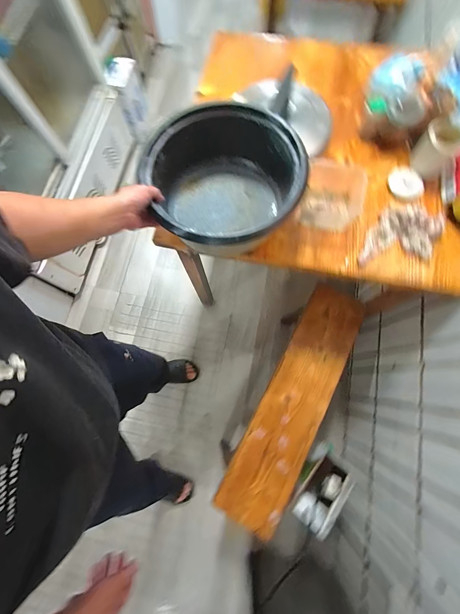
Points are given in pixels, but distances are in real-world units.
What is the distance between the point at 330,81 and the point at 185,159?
1.761 ft

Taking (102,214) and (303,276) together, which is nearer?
(102,214)

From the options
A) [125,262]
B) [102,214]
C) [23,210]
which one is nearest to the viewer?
[23,210]

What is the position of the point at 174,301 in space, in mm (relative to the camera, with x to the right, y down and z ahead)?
(-280, -30, 1346)

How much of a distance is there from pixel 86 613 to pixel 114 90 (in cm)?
177.8

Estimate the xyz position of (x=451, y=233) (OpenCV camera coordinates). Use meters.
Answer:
(0.557, -0.185, 0.665)

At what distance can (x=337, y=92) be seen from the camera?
32.03 inches

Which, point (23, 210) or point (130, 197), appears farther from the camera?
point (130, 197)

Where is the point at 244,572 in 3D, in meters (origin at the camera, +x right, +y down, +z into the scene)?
(0.055, 1.032, 1.028)

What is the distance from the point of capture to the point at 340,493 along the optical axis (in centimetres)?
74.8

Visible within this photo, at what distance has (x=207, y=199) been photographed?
0.70 metres

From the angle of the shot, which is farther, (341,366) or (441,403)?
(341,366)

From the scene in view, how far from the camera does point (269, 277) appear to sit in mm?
1359

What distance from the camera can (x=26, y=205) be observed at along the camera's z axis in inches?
14.06

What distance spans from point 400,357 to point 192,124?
913mm

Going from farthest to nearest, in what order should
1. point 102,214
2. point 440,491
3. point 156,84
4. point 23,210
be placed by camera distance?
point 156,84 → point 440,491 → point 102,214 → point 23,210

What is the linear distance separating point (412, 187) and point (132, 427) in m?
1.29

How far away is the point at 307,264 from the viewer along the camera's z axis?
657mm

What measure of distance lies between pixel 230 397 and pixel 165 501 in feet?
1.61

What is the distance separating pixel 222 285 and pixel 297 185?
2.830ft

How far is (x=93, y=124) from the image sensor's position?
1209 mm

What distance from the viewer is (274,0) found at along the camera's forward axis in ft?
5.47

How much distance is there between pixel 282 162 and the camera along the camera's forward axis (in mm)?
682
